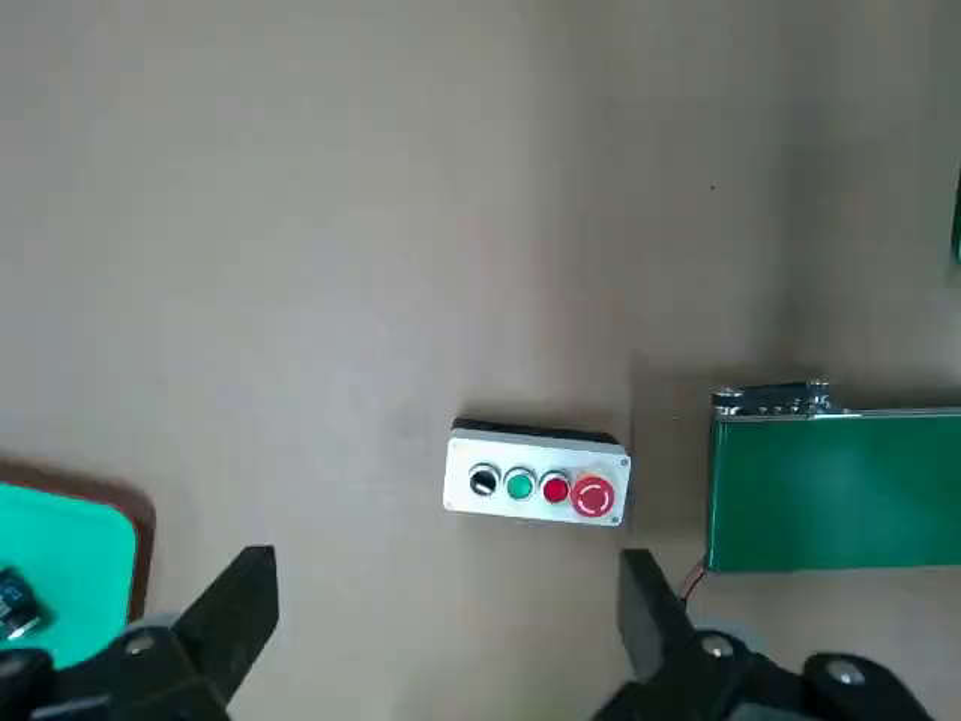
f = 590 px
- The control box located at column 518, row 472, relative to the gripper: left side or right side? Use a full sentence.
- From the hand's current position, the control box is to the right.
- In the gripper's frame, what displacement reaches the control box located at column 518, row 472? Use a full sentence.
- It's 1.4 inches to the right, 3.6 inches down and 14.5 inches forward.
